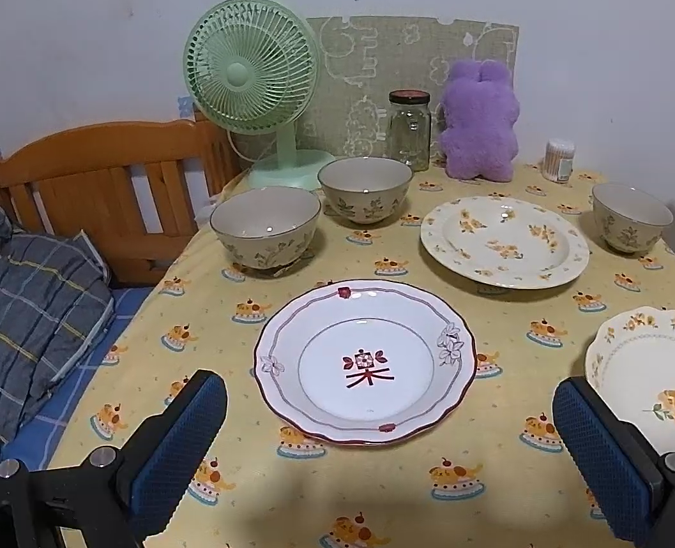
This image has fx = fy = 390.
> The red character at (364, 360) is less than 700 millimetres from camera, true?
yes
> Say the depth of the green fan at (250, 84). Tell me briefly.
Approximately 483 millimetres.
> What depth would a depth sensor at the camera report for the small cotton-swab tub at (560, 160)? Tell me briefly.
Estimated at 591 millimetres.
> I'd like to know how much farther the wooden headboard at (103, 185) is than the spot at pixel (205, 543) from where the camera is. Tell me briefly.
The wooden headboard at (103, 185) is 638 millimetres farther back.
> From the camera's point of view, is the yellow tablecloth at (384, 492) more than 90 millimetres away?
yes
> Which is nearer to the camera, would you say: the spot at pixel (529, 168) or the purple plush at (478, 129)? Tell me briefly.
The purple plush at (478, 129), it seems.
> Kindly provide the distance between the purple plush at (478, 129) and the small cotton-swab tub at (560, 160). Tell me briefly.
166 millimetres
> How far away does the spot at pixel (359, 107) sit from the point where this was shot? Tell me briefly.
Maybe 695 millimetres.
